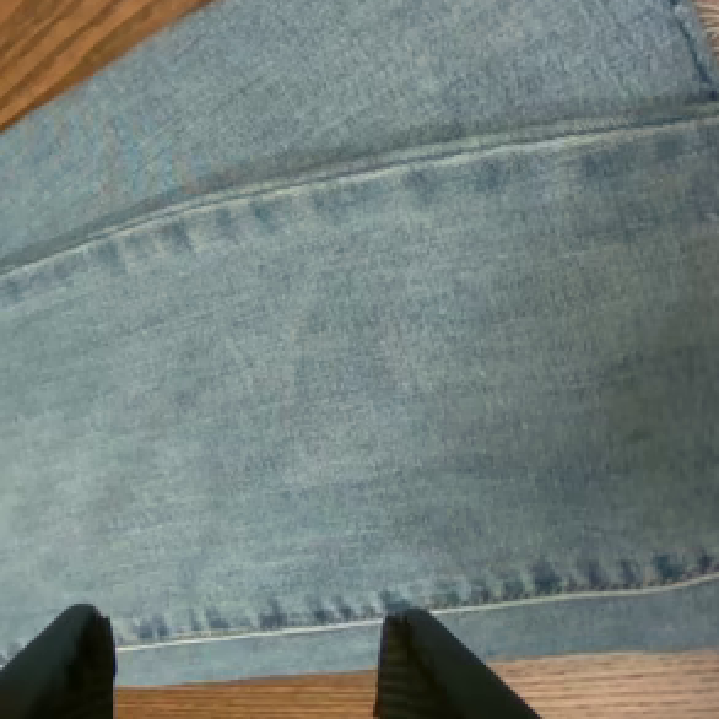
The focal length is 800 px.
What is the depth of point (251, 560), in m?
0.268
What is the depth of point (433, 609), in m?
0.242
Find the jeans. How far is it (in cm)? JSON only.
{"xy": [379, 322], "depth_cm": 22.2}
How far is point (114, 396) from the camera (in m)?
0.273
